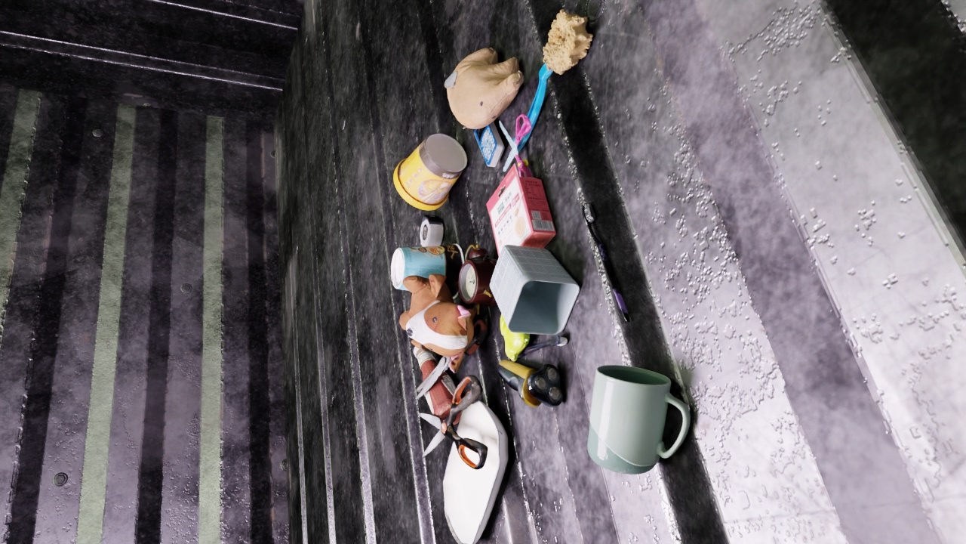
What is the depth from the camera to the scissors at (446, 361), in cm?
127.6
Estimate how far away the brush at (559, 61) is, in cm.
104.9
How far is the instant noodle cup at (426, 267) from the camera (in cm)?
134.0
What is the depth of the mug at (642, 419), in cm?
78.2
